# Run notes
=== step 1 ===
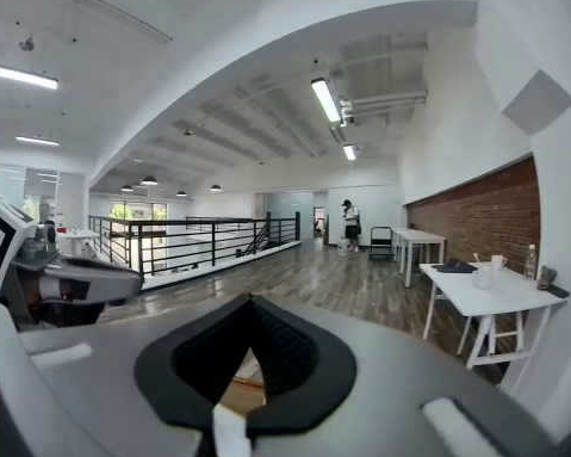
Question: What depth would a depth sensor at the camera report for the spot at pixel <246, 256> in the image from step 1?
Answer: Around 4.23 m.

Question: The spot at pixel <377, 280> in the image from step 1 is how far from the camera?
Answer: Around 3.05 m.

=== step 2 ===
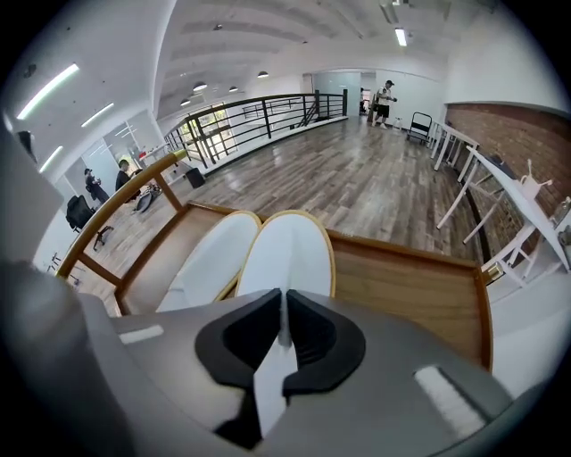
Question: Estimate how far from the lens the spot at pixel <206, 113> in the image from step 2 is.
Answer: Roughly 1.56 m.

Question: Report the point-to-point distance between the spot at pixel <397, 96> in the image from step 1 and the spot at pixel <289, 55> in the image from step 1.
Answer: Straight line: 2.08 m.

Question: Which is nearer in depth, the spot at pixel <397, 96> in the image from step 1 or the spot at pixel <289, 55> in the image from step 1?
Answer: The spot at pixel <289, 55> in the image from step 1, by the look of it.

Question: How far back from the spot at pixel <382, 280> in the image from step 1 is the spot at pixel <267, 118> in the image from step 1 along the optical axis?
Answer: Looks like 0.49 m.

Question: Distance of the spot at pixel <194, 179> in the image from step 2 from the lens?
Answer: Around 1.76 m.

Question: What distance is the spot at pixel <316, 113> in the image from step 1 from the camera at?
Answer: The depth is 3.56 m.

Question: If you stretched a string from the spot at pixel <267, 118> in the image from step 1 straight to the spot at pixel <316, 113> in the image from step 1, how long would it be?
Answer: My estimate is 1.11 m.

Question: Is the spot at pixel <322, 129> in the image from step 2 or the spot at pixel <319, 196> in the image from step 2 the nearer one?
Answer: The spot at pixel <319, 196> in the image from step 2, by the look of it.

